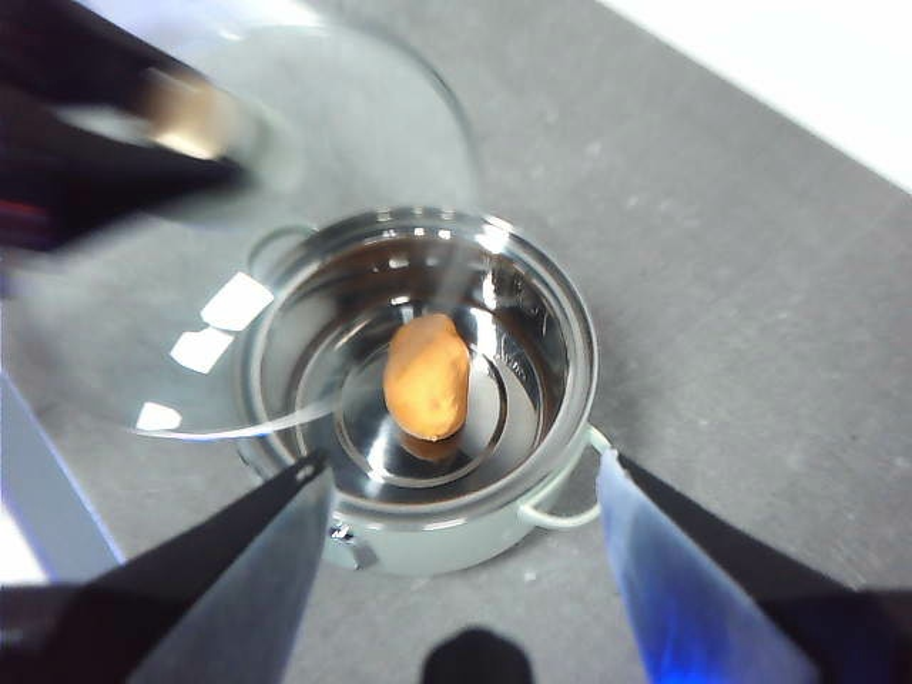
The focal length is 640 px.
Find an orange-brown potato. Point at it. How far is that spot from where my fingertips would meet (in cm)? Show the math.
Where the fingertips would meet: at (466, 464), depth ≈ 13.4 cm
Orange-brown potato: at (428, 375), depth ≈ 44.0 cm
Ahead = object depth - fingertip depth = 44.0 - 13.4 = 30.6 cm
Right of the fingertips ≈ -2.7 cm
Down from the fingertips ≈ -0.2 cm
Straight-line distance = sqrt(ahead^2 + right^2 + down^2) = sqrt(30.6^2 + (-2.7)^2 + (-0.2)^2) = 30.7 cm
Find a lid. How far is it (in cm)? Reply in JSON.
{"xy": [342, 128], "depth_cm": 70.8}
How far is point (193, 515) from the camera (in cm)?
49.7
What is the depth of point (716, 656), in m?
0.086
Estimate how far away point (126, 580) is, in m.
0.078
